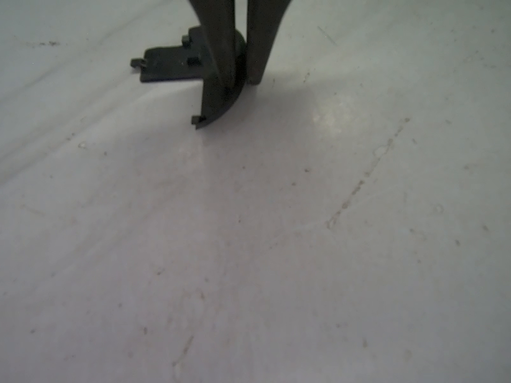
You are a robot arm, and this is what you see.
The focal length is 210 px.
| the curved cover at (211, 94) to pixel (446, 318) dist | 0.11 m |
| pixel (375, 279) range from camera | 0.07 m |
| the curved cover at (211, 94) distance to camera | 0.10 m |
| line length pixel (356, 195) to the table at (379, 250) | 0.02 m |
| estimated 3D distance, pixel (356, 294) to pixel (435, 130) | 0.07 m |
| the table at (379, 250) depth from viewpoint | 0.07 m |
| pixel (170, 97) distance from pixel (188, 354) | 0.10 m |
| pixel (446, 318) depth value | 0.07 m |
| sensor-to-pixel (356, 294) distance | 0.07 m |
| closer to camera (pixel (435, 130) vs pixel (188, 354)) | pixel (188, 354) |
